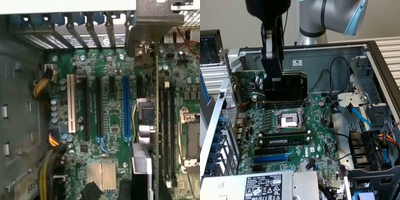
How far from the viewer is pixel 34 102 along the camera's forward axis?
324 millimetres

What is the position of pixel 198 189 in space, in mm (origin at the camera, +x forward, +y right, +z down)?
(346, 151, 139)

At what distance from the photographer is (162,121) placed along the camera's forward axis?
0.347 metres

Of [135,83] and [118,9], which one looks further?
[135,83]

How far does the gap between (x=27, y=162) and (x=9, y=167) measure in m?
0.046

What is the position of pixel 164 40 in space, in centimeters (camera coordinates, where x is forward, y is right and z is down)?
(33.0, 9.3, -8.6)

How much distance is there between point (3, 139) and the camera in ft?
0.787

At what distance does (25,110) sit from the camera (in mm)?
294

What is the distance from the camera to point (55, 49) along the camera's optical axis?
0.350 metres

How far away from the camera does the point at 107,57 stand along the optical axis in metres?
0.353

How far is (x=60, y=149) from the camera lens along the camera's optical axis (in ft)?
0.974

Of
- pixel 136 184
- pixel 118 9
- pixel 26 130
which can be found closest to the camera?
pixel 136 184

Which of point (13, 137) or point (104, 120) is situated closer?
point (13, 137)

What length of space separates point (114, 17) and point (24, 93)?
0.142 m

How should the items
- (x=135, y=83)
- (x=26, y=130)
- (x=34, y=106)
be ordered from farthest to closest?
(x=135, y=83)
(x=34, y=106)
(x=26, y=130)

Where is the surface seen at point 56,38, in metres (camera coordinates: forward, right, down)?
(0.287, -0.052, -0.073)

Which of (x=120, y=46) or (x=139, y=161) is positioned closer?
(x=139, y=161)

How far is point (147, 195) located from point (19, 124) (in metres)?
0.199

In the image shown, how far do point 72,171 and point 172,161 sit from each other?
0.504 ft

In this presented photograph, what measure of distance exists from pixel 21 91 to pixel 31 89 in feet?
0.102

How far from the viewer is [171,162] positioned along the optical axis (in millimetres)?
347

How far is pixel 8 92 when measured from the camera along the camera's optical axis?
253 millimetres

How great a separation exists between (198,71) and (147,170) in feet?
0.881
